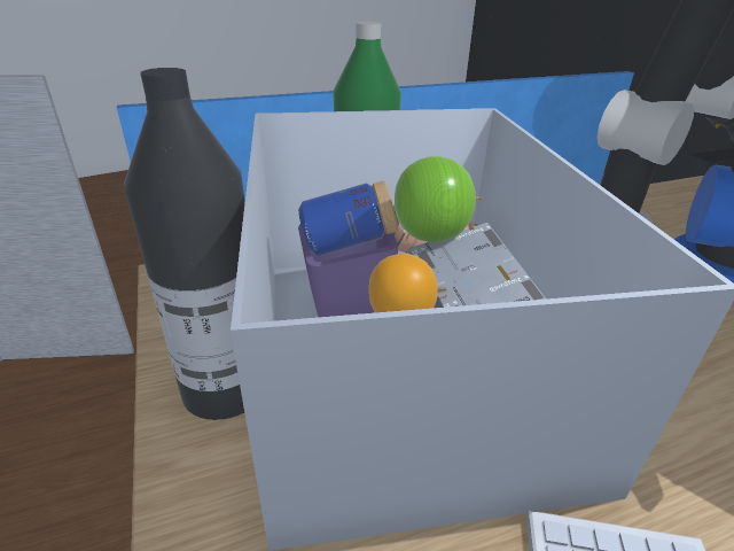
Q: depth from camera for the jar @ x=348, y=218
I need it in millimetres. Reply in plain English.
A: The camera sees the jar @ x=348, y=218 at a depth of 508 millimeters.
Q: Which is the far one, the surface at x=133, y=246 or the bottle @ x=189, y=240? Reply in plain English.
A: As for the surface at x=133, y=246 and the bottle @ x=189, y=240, the farther away is the surface at x=133, y=246.
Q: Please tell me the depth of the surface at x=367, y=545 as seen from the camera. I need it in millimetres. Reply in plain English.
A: The surface at x=367, y=545 appears at a camera distance of 380 millimeters.
